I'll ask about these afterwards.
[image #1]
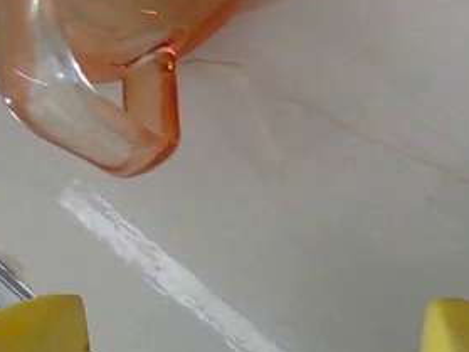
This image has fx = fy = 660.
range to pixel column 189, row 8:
171 mm.
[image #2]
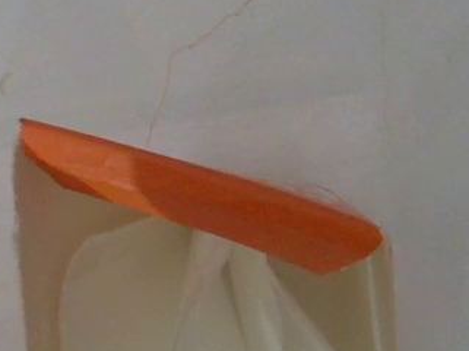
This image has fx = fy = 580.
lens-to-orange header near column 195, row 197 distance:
77 mm.
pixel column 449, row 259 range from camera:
213 mm.
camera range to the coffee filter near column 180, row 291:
210 mm.
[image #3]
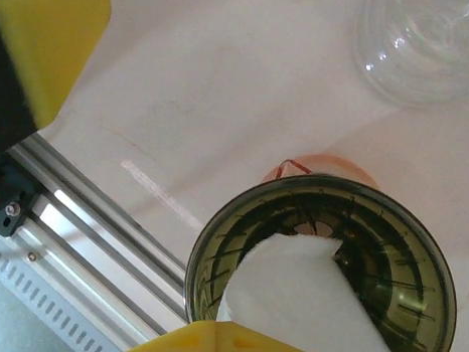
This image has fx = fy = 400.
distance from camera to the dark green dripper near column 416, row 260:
158 mm.
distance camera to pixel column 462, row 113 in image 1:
149 mm.
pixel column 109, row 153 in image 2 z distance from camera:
77 mm.
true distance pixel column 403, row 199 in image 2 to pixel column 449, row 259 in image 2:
27 mm.
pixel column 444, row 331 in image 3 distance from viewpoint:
149 mm.
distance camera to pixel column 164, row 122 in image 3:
336 mm.
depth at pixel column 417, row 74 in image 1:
153 mm.
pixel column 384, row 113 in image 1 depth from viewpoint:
156 mm.
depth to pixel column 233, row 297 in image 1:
169 mm.
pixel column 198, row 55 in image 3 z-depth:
325 mm.
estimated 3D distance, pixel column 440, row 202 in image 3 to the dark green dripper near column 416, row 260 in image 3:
161 mm.
